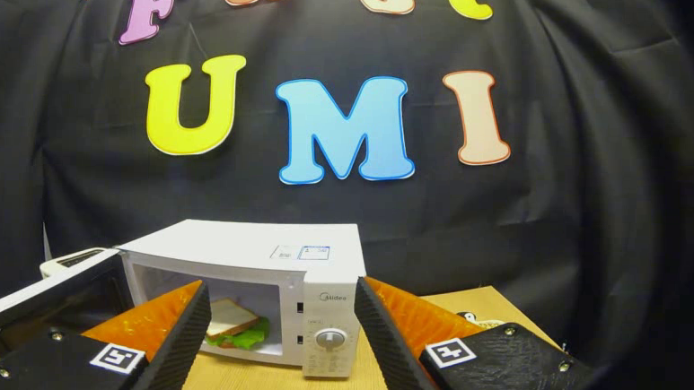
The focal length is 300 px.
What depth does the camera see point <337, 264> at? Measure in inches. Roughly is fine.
15 in
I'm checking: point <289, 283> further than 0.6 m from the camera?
no
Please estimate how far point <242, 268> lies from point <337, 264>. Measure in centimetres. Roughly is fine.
13 cm
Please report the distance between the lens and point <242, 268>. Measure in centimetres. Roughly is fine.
35 cm
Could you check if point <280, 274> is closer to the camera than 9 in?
no
